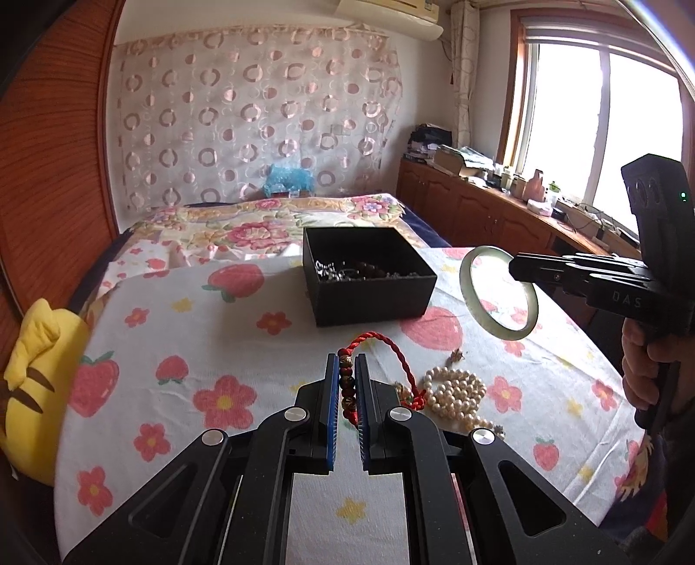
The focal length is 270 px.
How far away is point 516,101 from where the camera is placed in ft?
4.187

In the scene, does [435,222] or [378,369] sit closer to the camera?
[378,369]

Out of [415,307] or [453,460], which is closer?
[453,460]

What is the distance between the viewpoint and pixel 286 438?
0.223 feet

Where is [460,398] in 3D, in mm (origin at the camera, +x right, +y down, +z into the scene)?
(99, 90, 206)

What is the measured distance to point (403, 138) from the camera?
200.6 centimetres

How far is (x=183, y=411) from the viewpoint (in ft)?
0.573

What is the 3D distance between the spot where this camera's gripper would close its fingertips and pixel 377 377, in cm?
11.0

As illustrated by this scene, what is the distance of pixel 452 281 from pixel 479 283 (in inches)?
2.02

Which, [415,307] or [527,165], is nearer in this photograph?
[415,307]

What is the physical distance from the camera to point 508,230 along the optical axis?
1.287 meters

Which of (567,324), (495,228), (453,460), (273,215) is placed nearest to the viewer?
(453,460)

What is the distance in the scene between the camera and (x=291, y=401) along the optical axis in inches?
7.95

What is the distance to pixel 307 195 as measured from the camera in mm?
1844

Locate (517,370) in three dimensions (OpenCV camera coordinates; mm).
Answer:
(190, 83, 246)

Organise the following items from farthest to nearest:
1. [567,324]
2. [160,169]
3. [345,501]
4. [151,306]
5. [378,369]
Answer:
[160,169] > [567,324] > [151,306] > [378,369] > [345,501]

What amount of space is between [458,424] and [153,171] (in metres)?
2.274

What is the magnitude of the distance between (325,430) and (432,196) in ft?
6.760

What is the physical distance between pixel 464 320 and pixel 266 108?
2.012 m

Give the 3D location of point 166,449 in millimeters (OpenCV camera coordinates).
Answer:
(-139, 118, 144)

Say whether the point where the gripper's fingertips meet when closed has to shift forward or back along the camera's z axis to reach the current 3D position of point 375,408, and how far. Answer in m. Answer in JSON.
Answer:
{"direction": "back", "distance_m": 0.048}

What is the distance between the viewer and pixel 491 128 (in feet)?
5.126

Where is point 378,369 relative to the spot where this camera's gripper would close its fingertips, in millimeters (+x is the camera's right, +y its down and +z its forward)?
(29, 33, 109)

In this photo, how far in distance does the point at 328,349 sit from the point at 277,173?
1983 millimetres

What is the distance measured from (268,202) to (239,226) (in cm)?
27.0

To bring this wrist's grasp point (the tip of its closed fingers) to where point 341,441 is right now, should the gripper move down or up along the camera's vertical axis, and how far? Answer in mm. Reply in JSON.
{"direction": "down", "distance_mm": 74}

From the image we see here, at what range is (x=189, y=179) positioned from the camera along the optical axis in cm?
163.6
